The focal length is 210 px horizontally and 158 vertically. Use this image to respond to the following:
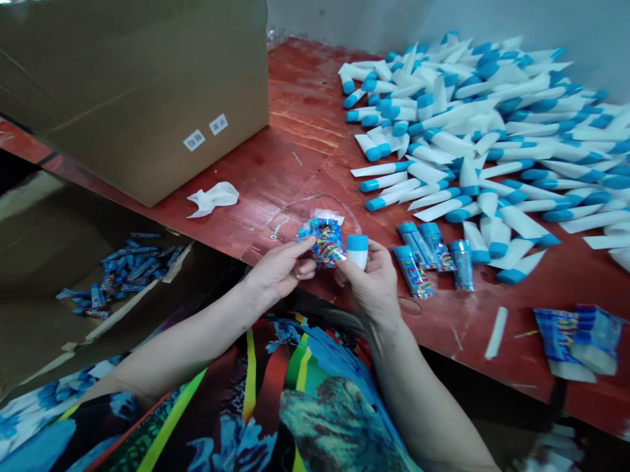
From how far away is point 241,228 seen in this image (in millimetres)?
375

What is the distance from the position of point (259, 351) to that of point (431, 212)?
1.451 ft

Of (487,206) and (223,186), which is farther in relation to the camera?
(487,206)

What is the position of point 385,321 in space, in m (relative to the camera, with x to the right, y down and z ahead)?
(0.082, 0.138, 0.273)

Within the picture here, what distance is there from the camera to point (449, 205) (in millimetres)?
454

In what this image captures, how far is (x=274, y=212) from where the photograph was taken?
15.82 inches

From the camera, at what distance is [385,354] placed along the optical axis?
280 mm

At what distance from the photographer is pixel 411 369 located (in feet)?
0.884

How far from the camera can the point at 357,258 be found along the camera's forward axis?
0.984 feet

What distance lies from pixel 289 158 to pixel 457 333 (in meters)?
0.527

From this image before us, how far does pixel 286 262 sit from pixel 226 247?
0.476 ft

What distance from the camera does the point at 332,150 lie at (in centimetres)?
49.1

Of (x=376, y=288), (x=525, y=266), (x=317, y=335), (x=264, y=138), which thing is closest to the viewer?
(x=376, y=288)

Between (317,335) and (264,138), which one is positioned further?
(264,138)

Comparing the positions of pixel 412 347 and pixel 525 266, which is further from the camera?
pixel 525 266

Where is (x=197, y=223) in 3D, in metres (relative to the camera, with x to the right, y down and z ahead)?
(-0.229, -0.033, 0.365)

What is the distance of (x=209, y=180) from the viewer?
0.404 metres

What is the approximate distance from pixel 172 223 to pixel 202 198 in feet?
0.315

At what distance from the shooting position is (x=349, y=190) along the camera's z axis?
451mm

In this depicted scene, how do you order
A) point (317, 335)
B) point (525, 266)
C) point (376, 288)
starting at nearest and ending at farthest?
point (376, 288) < point (317, 335) < point (525, 266)

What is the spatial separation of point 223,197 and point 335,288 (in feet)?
0.978

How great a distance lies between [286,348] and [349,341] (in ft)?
0.538

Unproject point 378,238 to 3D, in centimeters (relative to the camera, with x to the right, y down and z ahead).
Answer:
(11.4, 0.5, 41.7)
